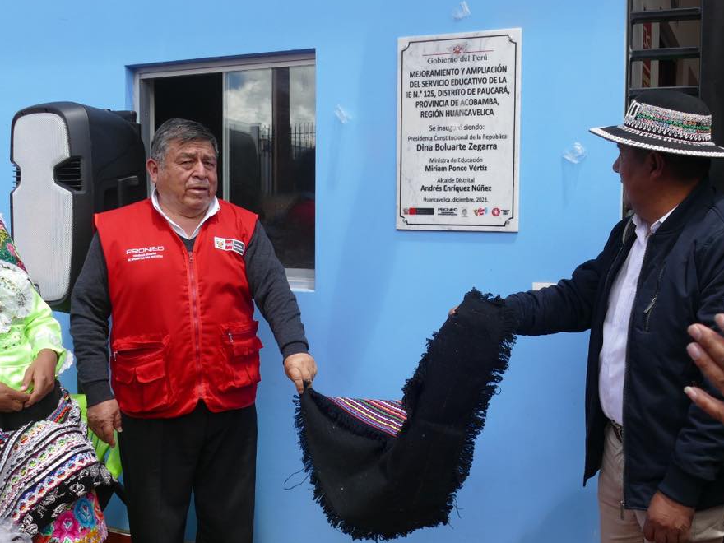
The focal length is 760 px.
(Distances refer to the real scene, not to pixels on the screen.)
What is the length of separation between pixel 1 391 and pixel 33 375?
0.17m

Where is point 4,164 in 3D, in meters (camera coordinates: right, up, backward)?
(-1.86, 0.56, -4.18)

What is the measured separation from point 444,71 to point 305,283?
117 centimetres

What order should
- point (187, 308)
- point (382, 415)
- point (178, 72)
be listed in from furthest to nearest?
point (178, 72)
point (187, 308)
point (382, 415)

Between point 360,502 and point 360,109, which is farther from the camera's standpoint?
point 360,109

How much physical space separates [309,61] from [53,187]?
1.22 meters

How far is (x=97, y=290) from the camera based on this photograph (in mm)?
3084

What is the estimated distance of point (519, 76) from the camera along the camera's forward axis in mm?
2893

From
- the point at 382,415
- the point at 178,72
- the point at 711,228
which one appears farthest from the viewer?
the point at 178,72

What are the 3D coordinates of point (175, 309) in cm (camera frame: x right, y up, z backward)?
(-71, -15, -301)

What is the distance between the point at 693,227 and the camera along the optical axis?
215 centimetres

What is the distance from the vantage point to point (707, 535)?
2.14m

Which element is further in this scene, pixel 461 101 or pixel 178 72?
pixel 178 72

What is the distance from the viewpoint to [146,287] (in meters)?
3.01

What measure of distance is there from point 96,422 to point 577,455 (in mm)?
1833

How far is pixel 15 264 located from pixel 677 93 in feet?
7.95

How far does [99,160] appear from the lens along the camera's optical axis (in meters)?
3.37

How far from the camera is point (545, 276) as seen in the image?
2907mm

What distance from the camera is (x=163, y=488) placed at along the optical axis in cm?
314

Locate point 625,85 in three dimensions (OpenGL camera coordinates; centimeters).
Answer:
(97, 69, -272)

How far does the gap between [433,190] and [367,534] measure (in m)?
1.35

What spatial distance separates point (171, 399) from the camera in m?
3.01

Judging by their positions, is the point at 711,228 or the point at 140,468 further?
the point at 140,468
